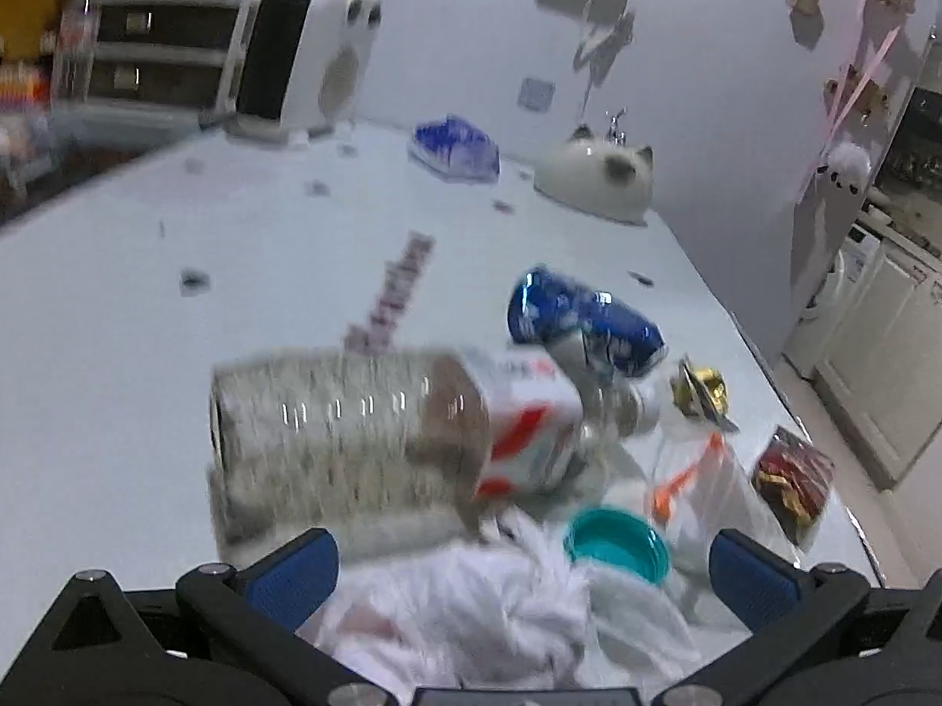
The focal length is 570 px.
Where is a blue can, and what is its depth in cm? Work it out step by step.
Location: (588, 319)
Edge pixels: (510, 297), (662, 357)
Span in the image = √((662 − 510)² + (357 − 297)²) = 163 px
Real span ≈ 10.3 cm
Depth = focal length × real span / span in the image = 570 × 10.3 / 163 = 36.0 cm
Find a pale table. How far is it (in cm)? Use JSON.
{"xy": [109, 319], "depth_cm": 27.4}
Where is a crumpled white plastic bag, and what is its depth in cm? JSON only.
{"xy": [474, 608], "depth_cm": 15.9}
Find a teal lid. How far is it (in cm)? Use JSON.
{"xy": [614, 543], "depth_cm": 26.3}
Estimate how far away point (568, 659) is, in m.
0.172
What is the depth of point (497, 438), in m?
0.231
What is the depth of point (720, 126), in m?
0.879
